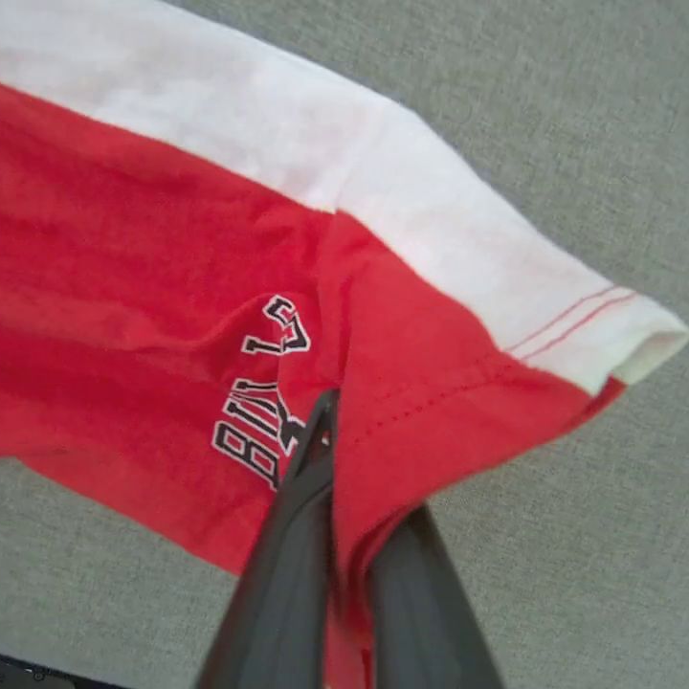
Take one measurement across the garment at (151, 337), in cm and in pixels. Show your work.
Actual size ≈ 14.2 cm
Edge pixels: (91, 497), (262, 43)
Size in the image = √((262 - 91)² + (497 - 43)²) = 485 px
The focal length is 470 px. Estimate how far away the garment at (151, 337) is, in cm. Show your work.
Depth = focal length × actual size / size in the image = 470 × 14.2 / 485 = 13.8 cm
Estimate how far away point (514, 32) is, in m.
0.160
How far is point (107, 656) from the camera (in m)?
0.165
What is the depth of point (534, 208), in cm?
16.4
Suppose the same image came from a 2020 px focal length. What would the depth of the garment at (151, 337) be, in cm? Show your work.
Depth = focal length × actual size / size in the image = 2020 × 14.2 / 485 = 59.1 cm
